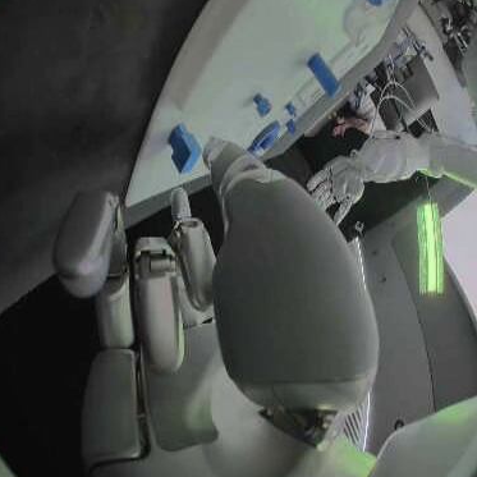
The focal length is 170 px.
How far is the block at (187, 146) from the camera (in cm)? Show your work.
Physical span ≈ 2.1 cm
Opposite edges: (171, 154), (198, 141)
Span in the image = √((198 − 171)² + (154 − 141)²) = 30 px
Distance = focal length × physical span / span in the image = 170 × 2.1 / 30 = 11.9 cm
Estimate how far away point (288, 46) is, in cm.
9.2
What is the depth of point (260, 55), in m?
0.09
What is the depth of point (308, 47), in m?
0.11
